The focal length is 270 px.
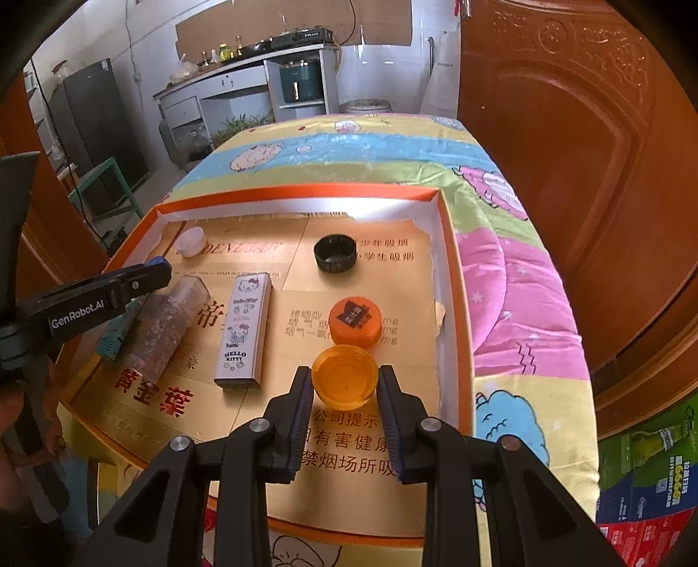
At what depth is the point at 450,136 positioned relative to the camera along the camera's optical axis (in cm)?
35.4

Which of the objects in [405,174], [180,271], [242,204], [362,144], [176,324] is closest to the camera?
[176,324]

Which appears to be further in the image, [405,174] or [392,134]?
[392,134]

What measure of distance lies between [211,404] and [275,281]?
9.6 cm

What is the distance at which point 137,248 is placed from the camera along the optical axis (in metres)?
0.22

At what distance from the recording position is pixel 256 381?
0.13m

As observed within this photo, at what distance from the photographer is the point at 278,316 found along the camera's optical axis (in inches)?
6.57

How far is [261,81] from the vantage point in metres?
1.10

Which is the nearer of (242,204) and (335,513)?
(335,513)

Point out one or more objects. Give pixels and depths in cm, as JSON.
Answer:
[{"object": "upturned yellow cap", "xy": [344, 376], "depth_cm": 12.0}, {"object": "orange cap", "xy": [356, 320], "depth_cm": 14.6}]

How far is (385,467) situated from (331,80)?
5.949 ft

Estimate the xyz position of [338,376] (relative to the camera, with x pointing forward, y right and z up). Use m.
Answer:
(0.120, -0.004, -0.033)

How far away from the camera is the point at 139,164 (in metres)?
1.77

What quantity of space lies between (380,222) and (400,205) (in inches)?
0.87

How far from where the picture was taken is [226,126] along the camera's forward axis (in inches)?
56.86

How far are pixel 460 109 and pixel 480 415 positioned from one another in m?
0.95

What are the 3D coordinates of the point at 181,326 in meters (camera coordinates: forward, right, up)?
(0.156, -0.112, -0.015)

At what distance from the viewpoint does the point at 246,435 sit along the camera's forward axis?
0.07m
